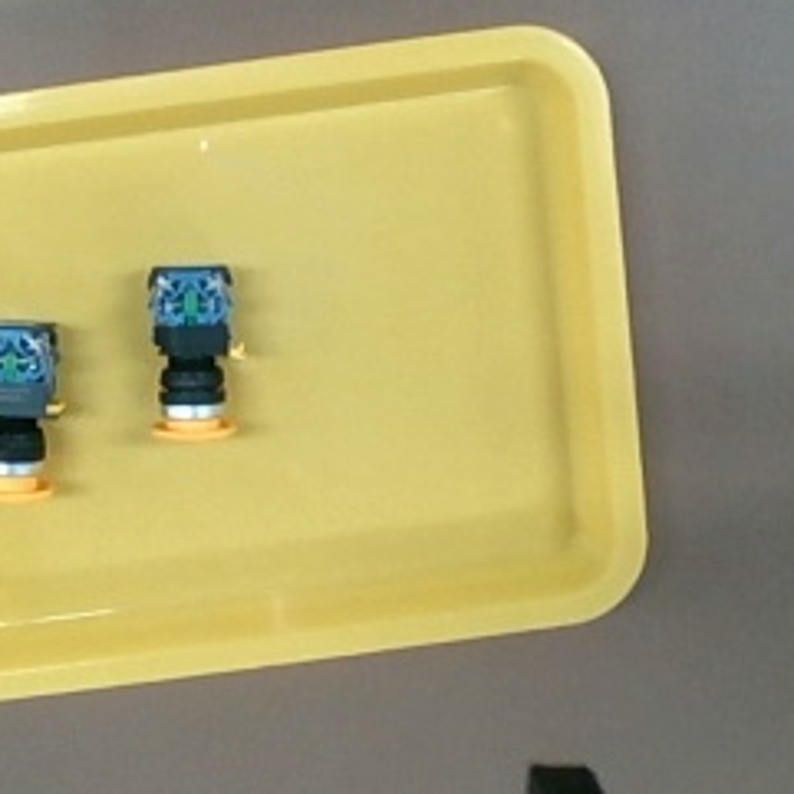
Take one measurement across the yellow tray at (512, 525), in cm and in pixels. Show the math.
True span ≈ 26.7 cm
Opposite edges: (206, 66), (287, 664)
Span in the image = √((287 - 206)² + (664 - 66)²) = 603 px
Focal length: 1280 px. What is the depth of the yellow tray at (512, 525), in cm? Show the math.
Distance from the camera = focal length × true span / span in the image = 1280 × 26.7 / 603 = 56.7 cm
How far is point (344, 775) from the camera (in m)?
0.610
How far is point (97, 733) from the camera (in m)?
0.605
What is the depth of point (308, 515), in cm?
59.1
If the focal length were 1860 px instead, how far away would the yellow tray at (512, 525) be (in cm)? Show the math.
Distance from the camera = focal length × true span / span in the image = 1860 × 26.7 / 603 = 82.4 cm
